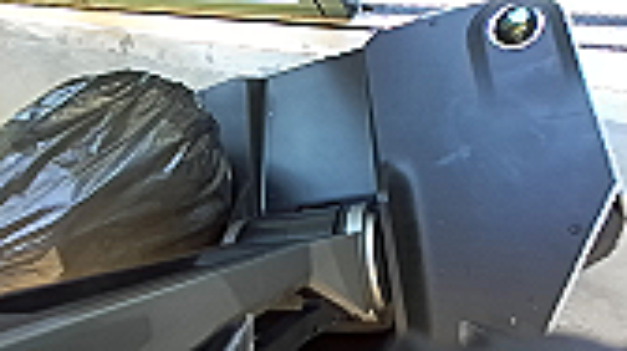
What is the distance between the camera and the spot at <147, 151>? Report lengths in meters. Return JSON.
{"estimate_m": 0.326}

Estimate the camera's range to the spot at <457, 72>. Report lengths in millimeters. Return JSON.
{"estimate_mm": 409}

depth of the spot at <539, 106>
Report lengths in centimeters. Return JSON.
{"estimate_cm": 37.2}

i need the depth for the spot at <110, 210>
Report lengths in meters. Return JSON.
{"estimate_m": 0.300}

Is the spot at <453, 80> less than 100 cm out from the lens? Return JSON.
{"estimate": true}

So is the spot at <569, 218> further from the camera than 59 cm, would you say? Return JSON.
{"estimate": false}

